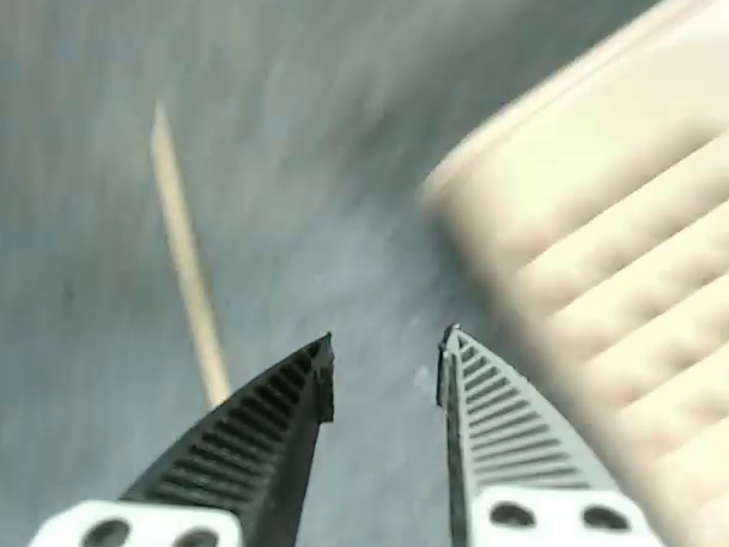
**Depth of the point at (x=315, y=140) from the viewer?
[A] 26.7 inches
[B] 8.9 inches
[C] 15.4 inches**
B

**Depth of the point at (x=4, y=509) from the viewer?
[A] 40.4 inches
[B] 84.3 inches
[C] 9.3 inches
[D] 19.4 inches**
C

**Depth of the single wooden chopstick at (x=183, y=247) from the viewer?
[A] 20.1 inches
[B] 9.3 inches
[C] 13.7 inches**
B

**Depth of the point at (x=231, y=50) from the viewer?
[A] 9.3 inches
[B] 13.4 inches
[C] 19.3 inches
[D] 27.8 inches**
A

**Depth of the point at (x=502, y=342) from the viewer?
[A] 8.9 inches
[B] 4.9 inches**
A

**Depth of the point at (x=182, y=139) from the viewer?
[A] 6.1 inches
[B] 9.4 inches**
B

